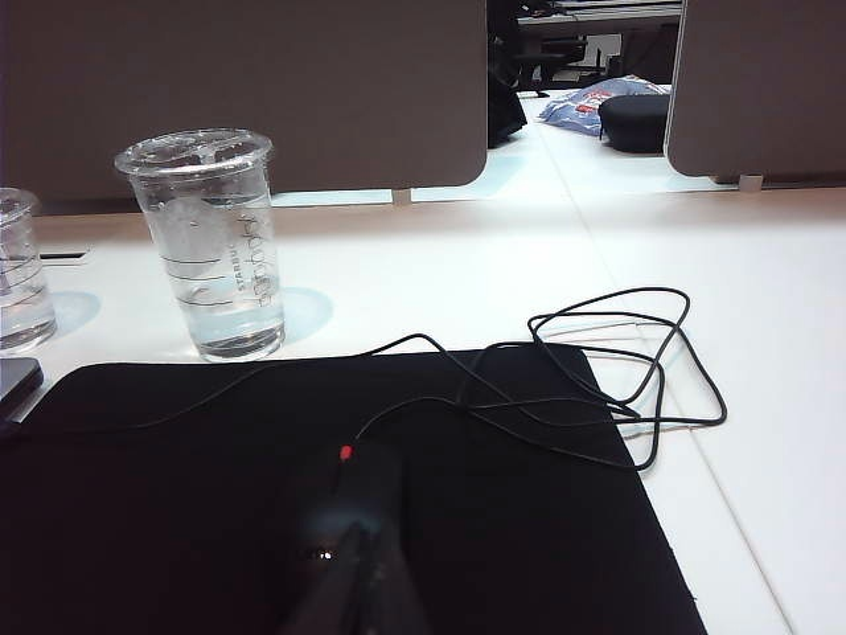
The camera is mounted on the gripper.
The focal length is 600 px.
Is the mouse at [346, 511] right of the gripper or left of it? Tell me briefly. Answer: I'd say left.
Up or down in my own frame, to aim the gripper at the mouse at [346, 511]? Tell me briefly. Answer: Shift down.
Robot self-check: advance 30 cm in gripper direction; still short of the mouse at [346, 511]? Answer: Nope.
